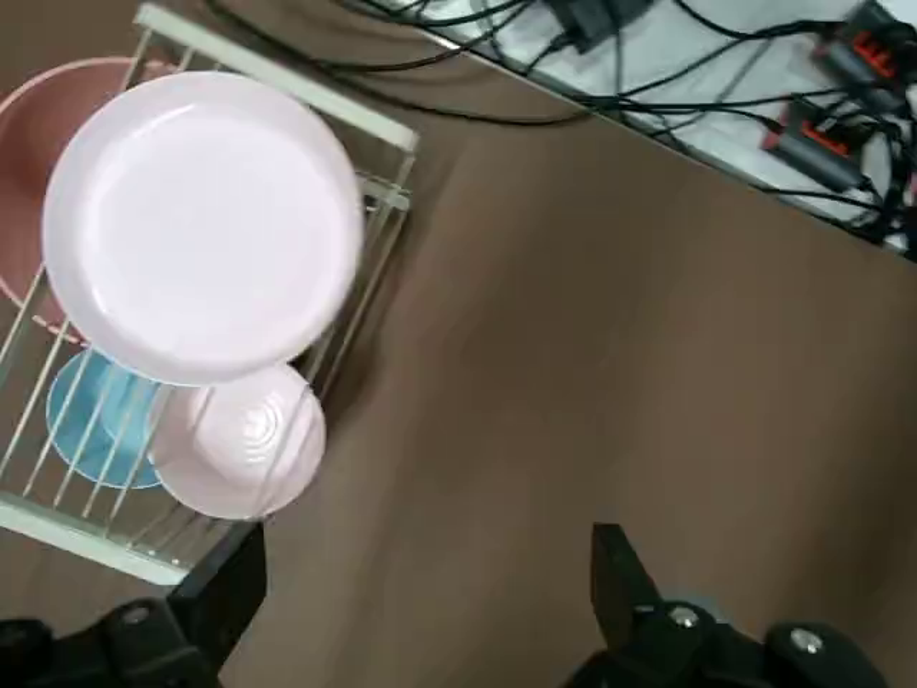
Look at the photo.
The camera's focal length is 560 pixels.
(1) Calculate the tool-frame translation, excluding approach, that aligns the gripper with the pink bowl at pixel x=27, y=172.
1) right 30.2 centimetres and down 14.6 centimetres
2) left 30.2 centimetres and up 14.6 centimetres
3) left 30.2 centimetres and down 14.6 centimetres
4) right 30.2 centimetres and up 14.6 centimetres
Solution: 2
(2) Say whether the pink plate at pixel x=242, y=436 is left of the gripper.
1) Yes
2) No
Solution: 1
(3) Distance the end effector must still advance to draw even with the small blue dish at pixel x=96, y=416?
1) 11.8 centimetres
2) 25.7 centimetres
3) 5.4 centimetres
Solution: 2
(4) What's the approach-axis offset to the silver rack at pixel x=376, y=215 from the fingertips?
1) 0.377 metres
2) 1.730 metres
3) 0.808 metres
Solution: 1
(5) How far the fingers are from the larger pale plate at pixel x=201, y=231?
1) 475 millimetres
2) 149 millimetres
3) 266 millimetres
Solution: 3
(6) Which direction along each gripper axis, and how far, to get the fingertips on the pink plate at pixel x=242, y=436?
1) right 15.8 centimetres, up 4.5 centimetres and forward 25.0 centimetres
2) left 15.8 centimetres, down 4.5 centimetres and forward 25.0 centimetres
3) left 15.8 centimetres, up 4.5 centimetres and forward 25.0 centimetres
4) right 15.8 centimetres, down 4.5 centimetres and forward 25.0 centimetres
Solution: 2
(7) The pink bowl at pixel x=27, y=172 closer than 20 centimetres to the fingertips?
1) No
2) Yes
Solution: 1
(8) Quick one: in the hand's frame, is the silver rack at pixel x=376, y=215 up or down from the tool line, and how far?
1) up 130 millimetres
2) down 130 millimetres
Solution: 1
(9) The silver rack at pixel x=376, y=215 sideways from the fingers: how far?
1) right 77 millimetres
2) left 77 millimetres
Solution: 2
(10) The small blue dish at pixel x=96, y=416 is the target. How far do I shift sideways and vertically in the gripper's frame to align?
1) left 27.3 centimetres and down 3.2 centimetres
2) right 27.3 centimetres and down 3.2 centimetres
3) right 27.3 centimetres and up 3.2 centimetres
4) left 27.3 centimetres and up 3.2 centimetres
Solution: 1
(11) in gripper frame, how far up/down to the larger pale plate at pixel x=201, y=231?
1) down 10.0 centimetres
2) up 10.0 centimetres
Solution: 2
